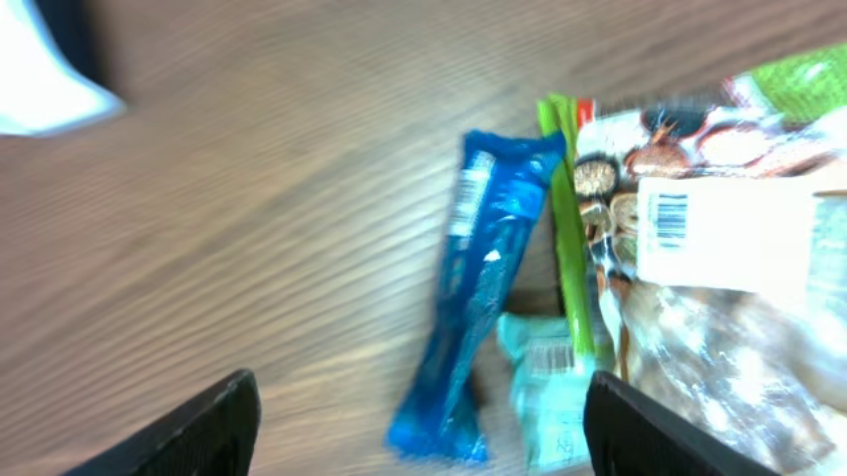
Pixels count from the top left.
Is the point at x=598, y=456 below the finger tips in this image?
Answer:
yes
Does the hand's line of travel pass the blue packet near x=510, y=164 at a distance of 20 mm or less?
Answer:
no
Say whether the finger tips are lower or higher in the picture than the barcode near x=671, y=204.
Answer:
lower
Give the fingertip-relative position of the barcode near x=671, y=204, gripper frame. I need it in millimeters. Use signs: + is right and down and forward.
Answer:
+93, -16, +78
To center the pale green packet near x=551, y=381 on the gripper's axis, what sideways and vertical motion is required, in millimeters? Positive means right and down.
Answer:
+70, +95
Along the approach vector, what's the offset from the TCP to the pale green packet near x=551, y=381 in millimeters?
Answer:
105
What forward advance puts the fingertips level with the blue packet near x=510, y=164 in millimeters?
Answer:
150
